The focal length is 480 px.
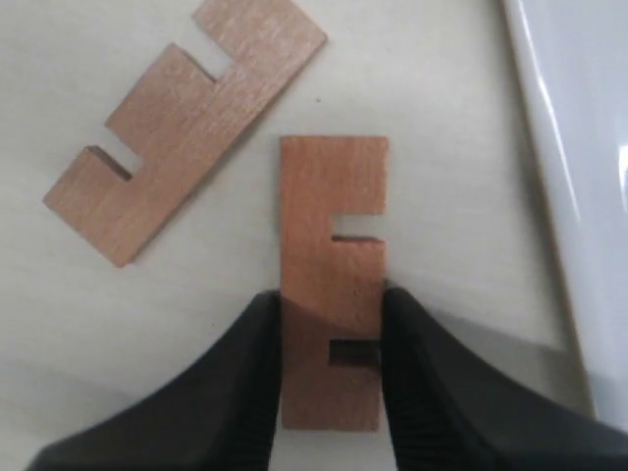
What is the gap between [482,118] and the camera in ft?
0.370

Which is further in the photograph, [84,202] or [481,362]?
[84,202]

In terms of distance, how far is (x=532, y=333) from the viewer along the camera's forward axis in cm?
12.2

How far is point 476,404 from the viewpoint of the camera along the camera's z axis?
6.8 cm

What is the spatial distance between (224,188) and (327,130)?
29mm

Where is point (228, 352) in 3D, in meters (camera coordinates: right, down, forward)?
(-0.015, 0.024, 0.086)

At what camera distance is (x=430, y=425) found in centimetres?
7.5

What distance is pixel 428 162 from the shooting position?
115 mm

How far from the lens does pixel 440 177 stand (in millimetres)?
116

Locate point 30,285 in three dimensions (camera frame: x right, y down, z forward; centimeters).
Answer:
(-7.3, 1.8, 12.6)

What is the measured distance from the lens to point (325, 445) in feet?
0.428

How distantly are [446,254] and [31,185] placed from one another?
104mm

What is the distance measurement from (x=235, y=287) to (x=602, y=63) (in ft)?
0.328

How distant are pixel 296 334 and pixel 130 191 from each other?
0.053 meters

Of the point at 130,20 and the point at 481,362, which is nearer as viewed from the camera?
the point at 481,362

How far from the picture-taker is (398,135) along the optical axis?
11.5 cm

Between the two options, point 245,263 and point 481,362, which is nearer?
point 481,362

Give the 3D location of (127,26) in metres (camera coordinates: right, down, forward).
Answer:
(-0.043, -0.044, 0.113)

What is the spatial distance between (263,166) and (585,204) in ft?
0.248

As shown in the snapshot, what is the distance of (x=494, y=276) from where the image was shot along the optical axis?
0.392ft

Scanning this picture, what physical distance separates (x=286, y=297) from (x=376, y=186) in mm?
33
